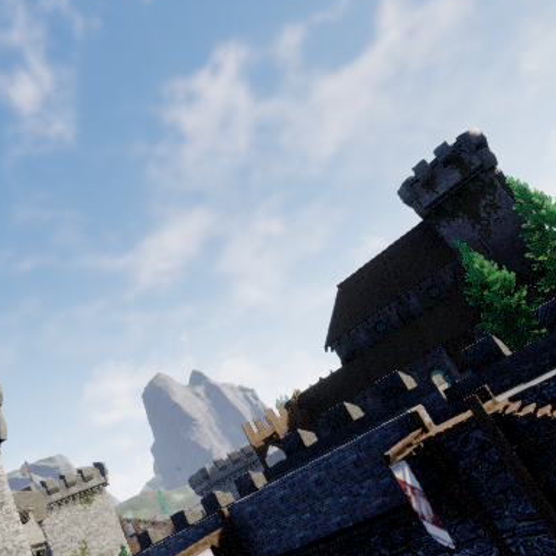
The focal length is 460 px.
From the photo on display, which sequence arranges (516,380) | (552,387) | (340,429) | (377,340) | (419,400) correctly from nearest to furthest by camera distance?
(552,387), (516,380), (419,400), (340,429), (377,340)

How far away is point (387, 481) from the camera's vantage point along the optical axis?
15.5 meters

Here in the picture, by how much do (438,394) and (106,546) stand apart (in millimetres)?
55121

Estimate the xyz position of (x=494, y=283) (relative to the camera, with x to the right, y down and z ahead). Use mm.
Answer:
(15401, 560, 33601)

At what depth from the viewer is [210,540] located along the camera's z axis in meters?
17.8

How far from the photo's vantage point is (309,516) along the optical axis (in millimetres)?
17050

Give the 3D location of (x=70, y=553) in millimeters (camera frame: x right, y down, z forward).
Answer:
(-25046, 33269, 51531)

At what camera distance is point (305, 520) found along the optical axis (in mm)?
17144

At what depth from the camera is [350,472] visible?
1627cm

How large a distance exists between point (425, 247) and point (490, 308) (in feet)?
33.9

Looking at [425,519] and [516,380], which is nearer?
[425,519]

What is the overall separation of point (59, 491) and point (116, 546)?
10.3 metres

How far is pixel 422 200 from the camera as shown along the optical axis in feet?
142

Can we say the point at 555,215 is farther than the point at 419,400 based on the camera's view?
Yes

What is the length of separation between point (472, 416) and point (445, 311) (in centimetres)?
2865

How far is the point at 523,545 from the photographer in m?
13.6

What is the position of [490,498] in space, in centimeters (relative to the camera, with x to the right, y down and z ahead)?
(674, 703, 1420)

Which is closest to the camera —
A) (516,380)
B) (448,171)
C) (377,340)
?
(516,380)

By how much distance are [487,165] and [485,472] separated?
32323 millimetres

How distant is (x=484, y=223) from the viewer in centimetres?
4096

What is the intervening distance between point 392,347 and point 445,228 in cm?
1159

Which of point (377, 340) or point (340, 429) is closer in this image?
point (340, 429)

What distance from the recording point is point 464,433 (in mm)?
14749
